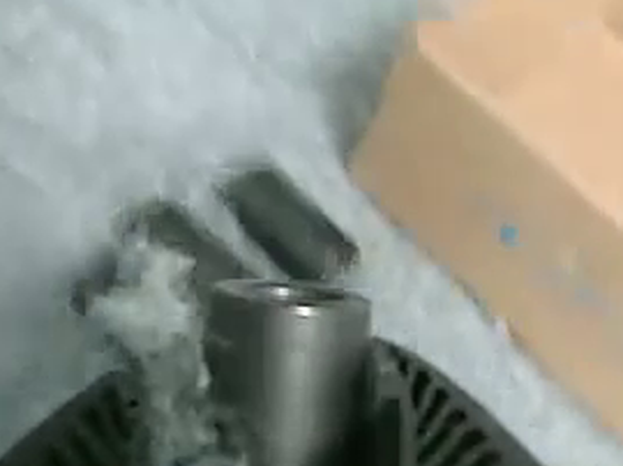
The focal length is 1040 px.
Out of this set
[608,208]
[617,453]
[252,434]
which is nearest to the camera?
[252,434]

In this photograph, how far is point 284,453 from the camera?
4.15 inches

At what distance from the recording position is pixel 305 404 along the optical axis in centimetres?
10.5

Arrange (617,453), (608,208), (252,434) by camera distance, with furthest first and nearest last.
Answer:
(617,453) > (608,208) > (252,434)

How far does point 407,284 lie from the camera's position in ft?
0.880

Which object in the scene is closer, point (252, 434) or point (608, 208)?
point (252, 434)

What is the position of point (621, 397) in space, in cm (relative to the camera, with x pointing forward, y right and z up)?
(25.2, 7.5, -4.0)

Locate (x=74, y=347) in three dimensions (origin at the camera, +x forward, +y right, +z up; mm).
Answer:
(228, -51, -24)

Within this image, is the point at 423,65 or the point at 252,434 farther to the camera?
the point at 423,65

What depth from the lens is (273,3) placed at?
324 mm

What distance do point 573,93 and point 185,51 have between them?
0.131 meters

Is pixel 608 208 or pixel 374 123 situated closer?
pixel 608 208

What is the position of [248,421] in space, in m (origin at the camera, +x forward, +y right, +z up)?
(0.105, -0.006, -0.019)

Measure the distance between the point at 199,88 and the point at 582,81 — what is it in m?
0.137

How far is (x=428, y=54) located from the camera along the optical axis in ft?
0.805

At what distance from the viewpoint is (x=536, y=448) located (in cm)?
24.9

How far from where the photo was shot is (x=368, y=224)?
0.910 ft

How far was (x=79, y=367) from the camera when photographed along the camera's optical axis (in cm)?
22.5

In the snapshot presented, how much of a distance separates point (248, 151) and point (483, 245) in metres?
0.068

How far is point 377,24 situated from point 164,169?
104mm

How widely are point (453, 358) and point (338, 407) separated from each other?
0.503ft

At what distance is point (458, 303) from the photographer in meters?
0.270

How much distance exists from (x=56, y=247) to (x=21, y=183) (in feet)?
0.067
